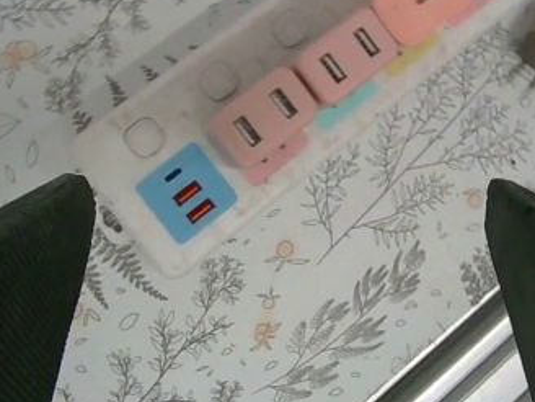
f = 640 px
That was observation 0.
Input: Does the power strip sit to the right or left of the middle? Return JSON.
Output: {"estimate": "left"}
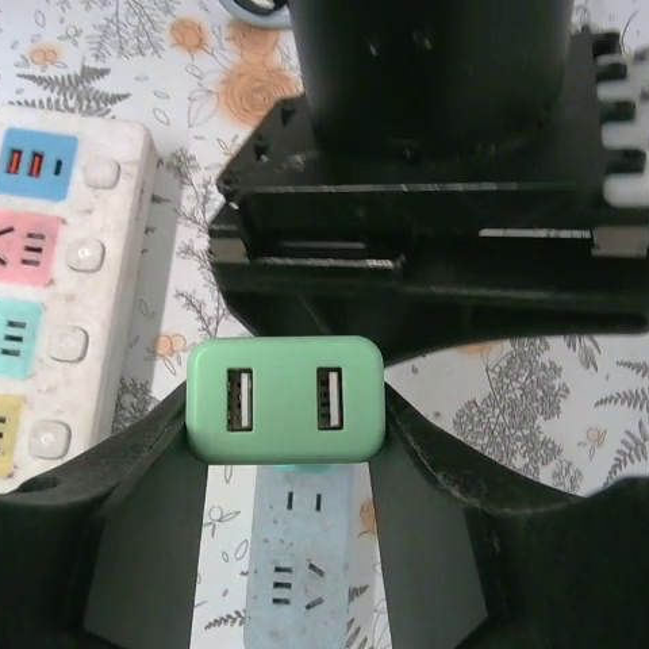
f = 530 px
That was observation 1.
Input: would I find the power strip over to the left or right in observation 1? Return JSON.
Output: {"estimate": "left"}
